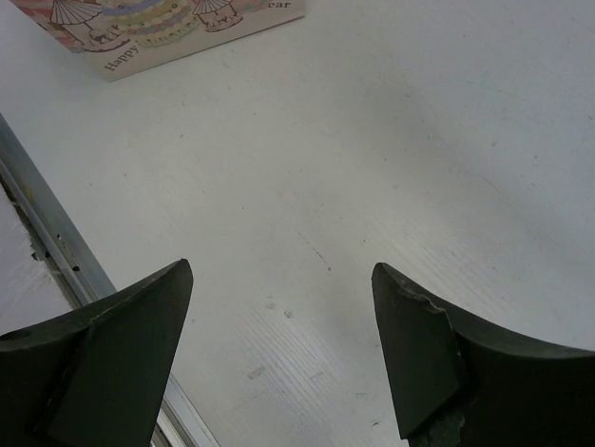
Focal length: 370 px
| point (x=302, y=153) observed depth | 12 inches |
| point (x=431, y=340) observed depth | 3 inches |
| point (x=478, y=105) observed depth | 12 inches |
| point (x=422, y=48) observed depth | 12 inches |
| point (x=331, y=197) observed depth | 12 inches |
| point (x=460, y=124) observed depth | 12 inches |
